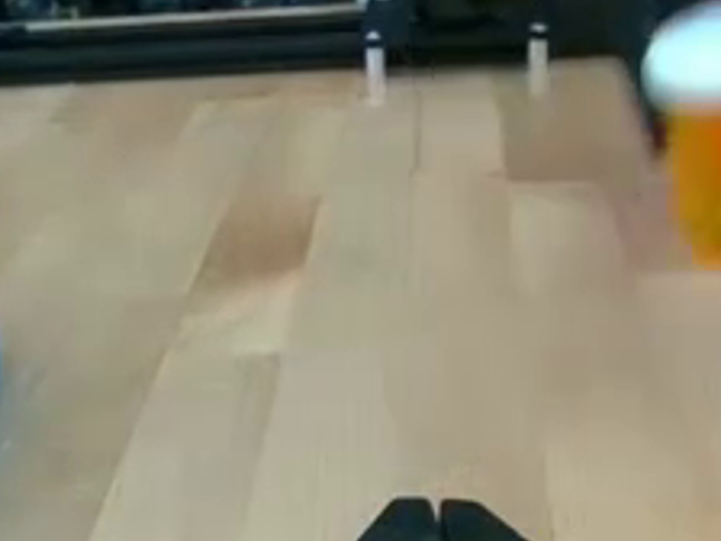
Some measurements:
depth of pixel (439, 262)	467 mm.
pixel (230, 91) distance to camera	719 mm.
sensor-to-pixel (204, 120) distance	664 mm.
